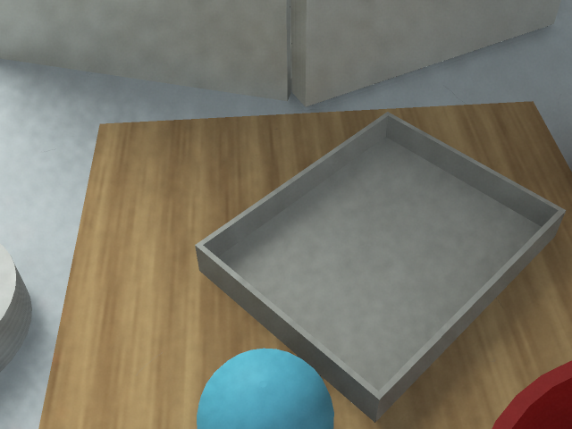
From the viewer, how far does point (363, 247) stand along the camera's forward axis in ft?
0.844

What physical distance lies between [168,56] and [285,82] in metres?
0.061

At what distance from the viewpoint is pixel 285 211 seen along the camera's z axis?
0.271 meters

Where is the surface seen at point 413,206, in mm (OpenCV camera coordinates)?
(53, -3, 272)

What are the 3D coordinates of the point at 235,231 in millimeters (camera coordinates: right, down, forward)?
(-20, 7, 254)

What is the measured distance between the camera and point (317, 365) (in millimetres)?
219

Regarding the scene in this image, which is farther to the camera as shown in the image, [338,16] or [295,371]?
[338,16]

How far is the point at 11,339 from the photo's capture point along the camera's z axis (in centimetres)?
22.5

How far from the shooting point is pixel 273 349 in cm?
19.2

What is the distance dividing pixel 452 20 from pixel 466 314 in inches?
6.75

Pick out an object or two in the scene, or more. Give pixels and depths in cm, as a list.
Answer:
- tray (378,256): 25.4 cm

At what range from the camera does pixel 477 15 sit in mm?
337

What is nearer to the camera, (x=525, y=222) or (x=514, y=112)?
(x=525, y=222)

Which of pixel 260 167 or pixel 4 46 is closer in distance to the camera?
pixel 260 167

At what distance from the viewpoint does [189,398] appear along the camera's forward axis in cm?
21.7

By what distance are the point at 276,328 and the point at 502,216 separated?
0.107m

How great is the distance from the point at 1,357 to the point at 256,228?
0.342 feet

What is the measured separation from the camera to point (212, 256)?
0.785ft
